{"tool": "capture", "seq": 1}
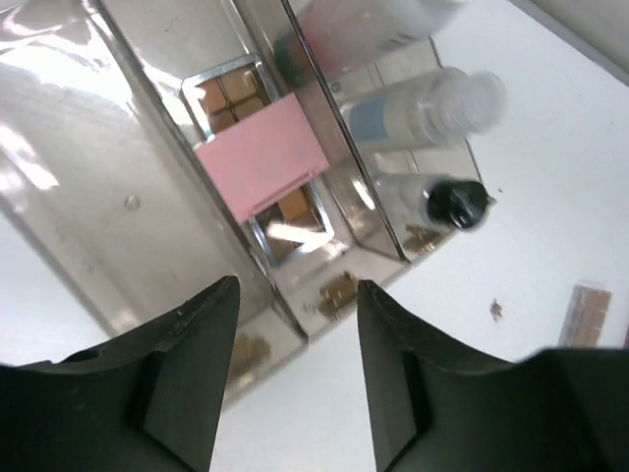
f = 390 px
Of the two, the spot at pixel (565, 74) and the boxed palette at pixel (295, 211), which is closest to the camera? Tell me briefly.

That's the boxed palette at pixel (295, 211).

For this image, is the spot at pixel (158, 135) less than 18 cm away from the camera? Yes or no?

no

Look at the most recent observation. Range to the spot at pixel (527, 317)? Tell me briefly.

The camera is 39.1 cm from the spot at pixel (527, 317).

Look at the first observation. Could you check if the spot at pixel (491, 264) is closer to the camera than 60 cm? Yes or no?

yes

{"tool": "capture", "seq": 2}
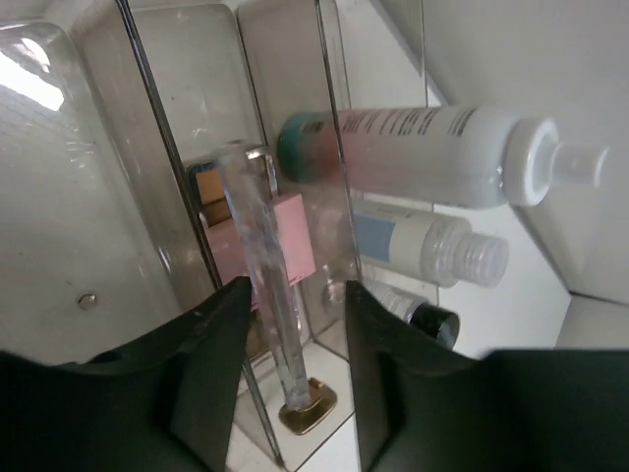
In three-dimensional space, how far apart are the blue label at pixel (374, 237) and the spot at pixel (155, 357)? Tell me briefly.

approx 16.5 cm

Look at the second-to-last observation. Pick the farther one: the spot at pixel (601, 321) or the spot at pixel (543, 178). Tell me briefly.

It's the spot at pixel (601, 321).

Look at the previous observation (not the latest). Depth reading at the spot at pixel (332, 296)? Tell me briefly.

I'd say 24.8 cm.

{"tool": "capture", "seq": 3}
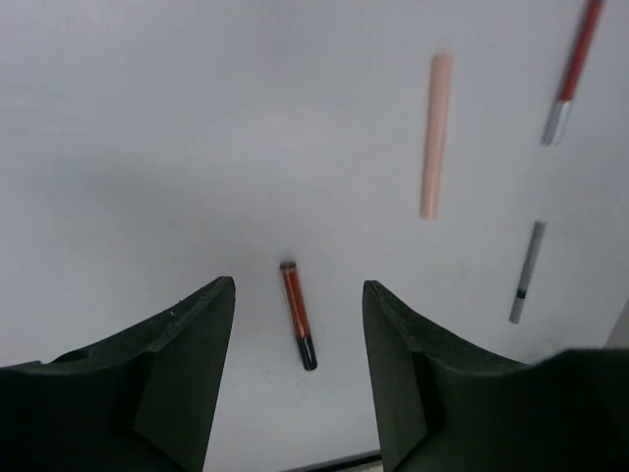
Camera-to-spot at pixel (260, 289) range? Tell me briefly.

Depth: 29.0 cm.

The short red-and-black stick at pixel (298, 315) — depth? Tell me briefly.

That's 30.3 cm.

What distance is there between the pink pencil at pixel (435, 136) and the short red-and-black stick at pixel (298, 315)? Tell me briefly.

It's about 17.8 cm.

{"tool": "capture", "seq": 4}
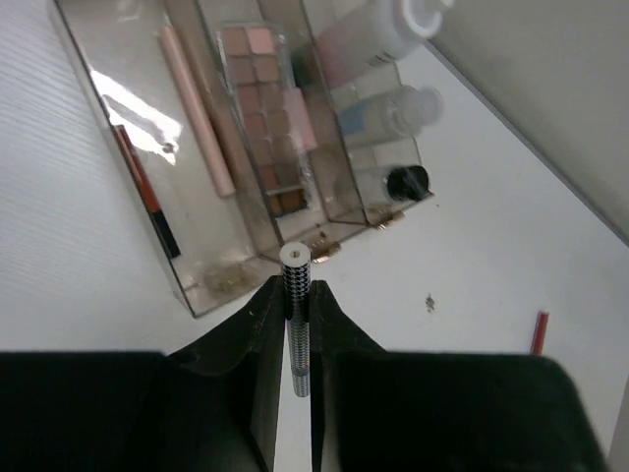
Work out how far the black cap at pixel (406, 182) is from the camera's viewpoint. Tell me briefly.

30.3 cm, roughly.

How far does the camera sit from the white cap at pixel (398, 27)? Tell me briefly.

Around 23.6 cm.

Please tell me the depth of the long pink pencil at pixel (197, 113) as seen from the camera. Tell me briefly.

The depth is 29.7 cm.

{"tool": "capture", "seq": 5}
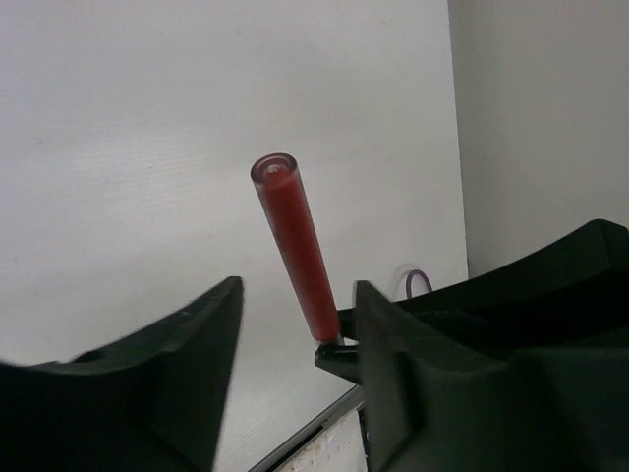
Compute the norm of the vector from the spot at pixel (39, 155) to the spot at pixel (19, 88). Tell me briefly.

Around 4.4 cm, point to point.

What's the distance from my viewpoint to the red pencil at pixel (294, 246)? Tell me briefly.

Roughly 12.0 cm.

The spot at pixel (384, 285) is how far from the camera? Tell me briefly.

Around 53.7 cm.

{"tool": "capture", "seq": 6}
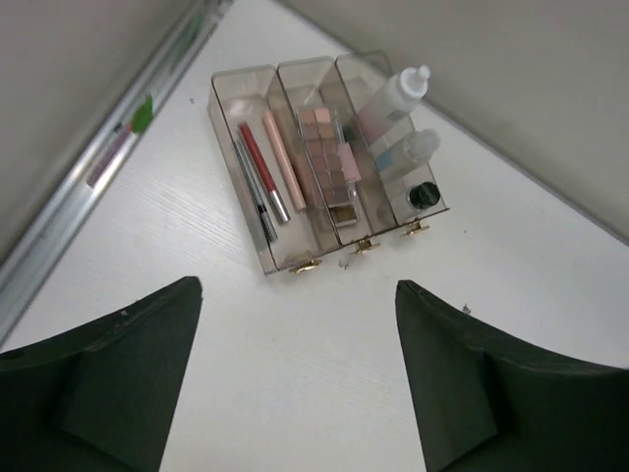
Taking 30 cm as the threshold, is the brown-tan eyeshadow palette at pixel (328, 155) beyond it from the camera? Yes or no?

yes

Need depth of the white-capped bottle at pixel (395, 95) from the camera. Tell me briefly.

About 41.0 cm.

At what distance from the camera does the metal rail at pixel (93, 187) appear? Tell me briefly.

About 41.5 cm.

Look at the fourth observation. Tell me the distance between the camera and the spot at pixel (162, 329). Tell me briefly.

30.4 cm from the camera.

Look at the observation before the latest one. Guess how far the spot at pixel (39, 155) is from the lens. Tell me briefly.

It's about 25.8 cm away.

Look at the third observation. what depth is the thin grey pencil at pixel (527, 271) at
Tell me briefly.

That's 43.4 cm.

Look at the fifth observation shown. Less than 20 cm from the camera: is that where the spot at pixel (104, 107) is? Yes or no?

no

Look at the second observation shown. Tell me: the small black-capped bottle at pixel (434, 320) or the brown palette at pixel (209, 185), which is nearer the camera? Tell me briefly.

The brown palette, it seems.

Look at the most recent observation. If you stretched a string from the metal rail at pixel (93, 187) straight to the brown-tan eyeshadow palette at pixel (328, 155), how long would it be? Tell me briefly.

About 26.9 cm apart.

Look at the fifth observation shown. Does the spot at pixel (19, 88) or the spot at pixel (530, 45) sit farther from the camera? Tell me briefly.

The spot at pixel (530, 45), it's more distant.

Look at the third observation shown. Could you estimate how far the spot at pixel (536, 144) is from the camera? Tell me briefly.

It's roughly 36.8 cm from the lens.

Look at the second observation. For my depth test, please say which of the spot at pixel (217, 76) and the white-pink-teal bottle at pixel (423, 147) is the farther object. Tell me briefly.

Probably the spot at pixel (217, 76).

